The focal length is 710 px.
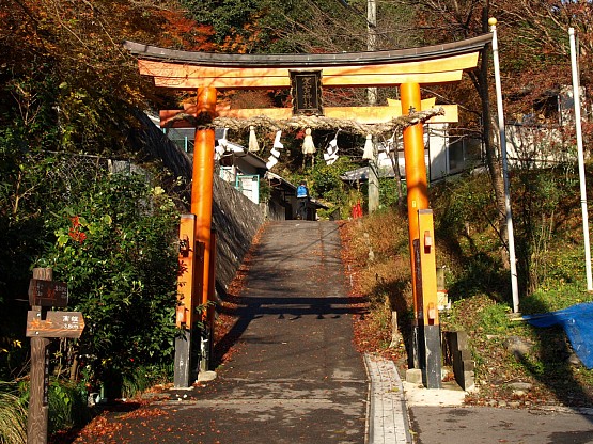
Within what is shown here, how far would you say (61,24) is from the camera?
11.4m

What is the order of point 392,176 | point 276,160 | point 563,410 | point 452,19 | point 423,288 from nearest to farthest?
point 563,410 < point 423,288 < point 276,160 < point 452,19 < point 392,176

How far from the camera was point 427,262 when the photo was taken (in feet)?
36.9

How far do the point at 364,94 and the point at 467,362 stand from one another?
1818 cm

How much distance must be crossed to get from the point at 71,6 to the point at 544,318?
10.1 m

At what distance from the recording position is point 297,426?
27.9ft

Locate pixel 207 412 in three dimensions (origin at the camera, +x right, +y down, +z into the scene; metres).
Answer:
(-1.17, 2.52, 9.34)

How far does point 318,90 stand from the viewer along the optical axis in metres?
12.1

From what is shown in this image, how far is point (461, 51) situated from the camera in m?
12.0

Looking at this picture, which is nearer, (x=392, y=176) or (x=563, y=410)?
(x=563, y=410)

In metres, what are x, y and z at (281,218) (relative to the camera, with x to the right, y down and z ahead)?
(-0.95, -0.24, 44.65)

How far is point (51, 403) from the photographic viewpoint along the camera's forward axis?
789cm

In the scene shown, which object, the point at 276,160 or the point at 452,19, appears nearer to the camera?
the point at 276,160

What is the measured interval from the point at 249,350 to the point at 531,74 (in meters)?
11.1

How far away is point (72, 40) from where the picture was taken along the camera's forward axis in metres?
13.0

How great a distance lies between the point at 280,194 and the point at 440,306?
29.6 meters

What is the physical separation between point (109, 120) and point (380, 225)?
15294 mm

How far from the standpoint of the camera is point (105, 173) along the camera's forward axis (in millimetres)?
11435

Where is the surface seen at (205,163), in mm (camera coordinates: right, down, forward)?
(-1541, -988, 11973)

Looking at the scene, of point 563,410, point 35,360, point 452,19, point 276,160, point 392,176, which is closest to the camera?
point 35,360

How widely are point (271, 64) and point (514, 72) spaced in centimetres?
1277

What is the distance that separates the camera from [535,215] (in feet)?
60.6

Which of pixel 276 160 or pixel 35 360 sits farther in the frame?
pixel 276 160
